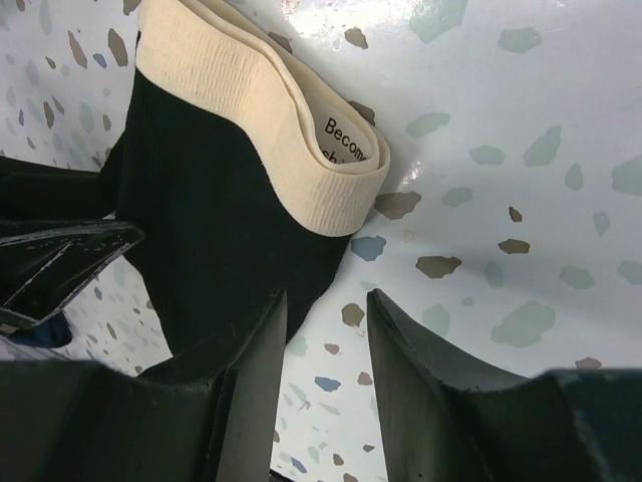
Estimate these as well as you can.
Identify whichever of the point at column 52, row 117 and the point at column 507, row 356 lies farther from the camera. Use a full sentence. From the camera's viewpoint, the farther of the point at column 52, row 117 and the point at column 507, row 356 is the point at column 52, row 117.
Identify whichever of the point at column 33, row 304 and the point at column 623, row 320 lies farther from the camera. Use a full sentence. From the camera's viewpoint, the farther of the point at column 33, row 304 and the point at column 623, row 320 is the point at column 33, row 304.
Identify whichever of the point at column 177, row 162 and the point at column 505, row 357 lies farther from the camera. Use a full sentence. From the camera's viewpoint, the farther of the point at column 177, row 162 and the point at column 505, row 357 is the point at column 177, row 162.
Find the distance between the point at column 108, row 202 and the camera. Use a full sentence. From the viewpoint of this photo, the point at column 108, row 202 is 24.6 cm away.
Find the real distance, not the image one, between the point at column 108, row 202 and the point at column 52, row 117. Use a full sentence. From the point at column 108, row 202 to the point at column 52, row 117 it is 9.5 cm.
